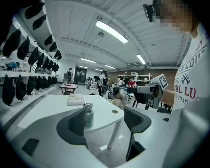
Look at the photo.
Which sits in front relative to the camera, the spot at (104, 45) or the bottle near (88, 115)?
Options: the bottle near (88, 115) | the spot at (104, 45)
the bottle near (88, 115)
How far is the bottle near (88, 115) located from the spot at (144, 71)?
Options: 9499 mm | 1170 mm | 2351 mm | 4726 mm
4726 mm
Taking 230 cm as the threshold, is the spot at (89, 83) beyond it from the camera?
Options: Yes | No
Yes
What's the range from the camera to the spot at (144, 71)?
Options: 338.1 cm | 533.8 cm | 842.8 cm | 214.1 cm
338.1 cm
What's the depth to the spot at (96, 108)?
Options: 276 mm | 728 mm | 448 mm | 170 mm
448 mm
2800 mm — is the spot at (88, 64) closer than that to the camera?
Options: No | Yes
No
